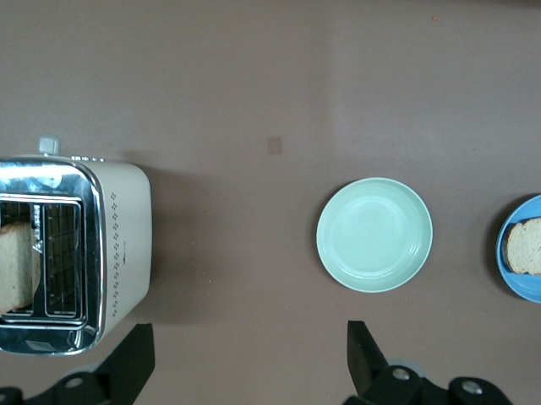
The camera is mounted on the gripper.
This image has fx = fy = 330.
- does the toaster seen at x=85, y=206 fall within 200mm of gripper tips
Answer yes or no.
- No.
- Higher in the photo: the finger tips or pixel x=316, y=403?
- The finger tips.
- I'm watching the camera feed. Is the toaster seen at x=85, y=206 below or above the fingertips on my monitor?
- Above.
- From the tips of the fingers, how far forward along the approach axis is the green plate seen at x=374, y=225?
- ~407mm.
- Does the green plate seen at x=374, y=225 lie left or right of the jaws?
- Right.
